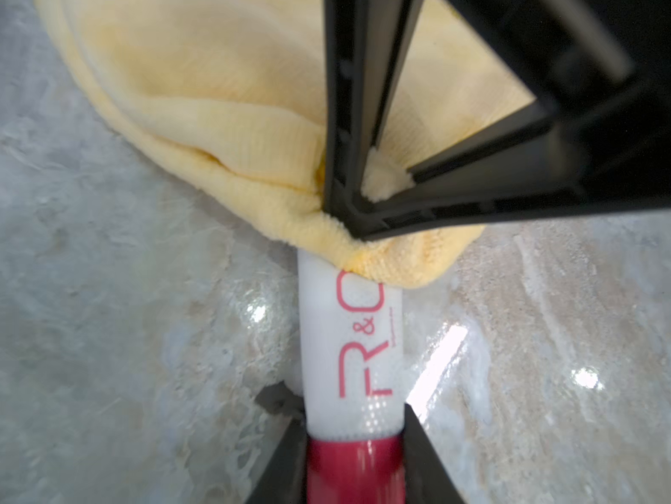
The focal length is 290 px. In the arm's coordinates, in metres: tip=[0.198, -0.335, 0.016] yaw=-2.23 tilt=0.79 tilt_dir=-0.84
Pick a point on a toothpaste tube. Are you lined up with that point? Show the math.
Toothpaste tube: at (351, 346)
Spot straight below the gripper: (356, 411)
Error right in the picture ≈ -0.006 m
Error up in the picture ≈ 0.019 m
Picture right, in the arm's axes = (cos(yaw), sin(yaw)) = (cos(-2.23), sin(-2.23)) = (-0.612, -0.790)
Picture up, in the arm's axes = (-sin(yaw), cos(yaw)) = (0.790, -0.612)
Move = error right · picture right + error up · picture up = -0.006 · (-0.612, -0.790) + 0.019 · (0.790, -0.612) = (0.019, -0.007) m
Goal = tip + move = (0.198, -0.335) + (0.019, -0.007) = (0.217, -0.342) m
Distance to move = √(0.019² + (-0.007)²) = 0.02025 m
Lined up (within 0.02 m)? 0.02025 ≥ 0.02, so no
